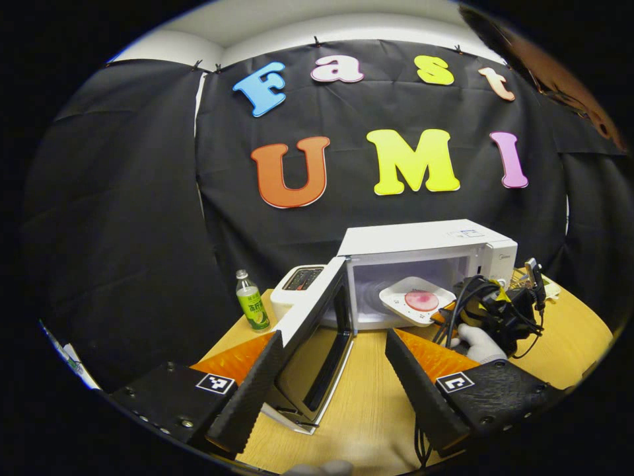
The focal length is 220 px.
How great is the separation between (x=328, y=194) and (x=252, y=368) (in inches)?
28.10

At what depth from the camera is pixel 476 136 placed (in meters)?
0.59

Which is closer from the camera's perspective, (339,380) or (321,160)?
(339,380)

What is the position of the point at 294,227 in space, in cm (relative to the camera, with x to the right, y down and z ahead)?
(-8.6, -4.6, 78.3)

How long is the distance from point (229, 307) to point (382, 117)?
43.64 inches

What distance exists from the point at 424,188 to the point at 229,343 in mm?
864

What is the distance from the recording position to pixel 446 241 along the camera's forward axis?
0.39 meters

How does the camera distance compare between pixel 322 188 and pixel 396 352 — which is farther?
pixel 322 188

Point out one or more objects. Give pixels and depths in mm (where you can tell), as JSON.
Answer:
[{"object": "white microwave", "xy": [427, 242], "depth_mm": 404}, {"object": "white toaster", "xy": [299, 280], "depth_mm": 506}, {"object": "green label", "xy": [251, 307], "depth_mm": 505}, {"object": "wooden table", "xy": [374, 391], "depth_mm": 284}, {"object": "white square plate", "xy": [397, 295]}]

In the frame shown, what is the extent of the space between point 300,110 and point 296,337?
857mm

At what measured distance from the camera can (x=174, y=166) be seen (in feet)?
2.12

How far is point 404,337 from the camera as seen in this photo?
12.2 cm

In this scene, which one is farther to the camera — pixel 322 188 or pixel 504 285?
pixel 322 188

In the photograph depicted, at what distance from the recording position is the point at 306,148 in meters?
0.73

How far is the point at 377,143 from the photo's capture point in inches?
27.21

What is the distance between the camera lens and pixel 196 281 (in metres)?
0.74

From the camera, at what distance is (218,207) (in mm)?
784

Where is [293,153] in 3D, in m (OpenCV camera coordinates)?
(-0.095, -0.362, 0.736)
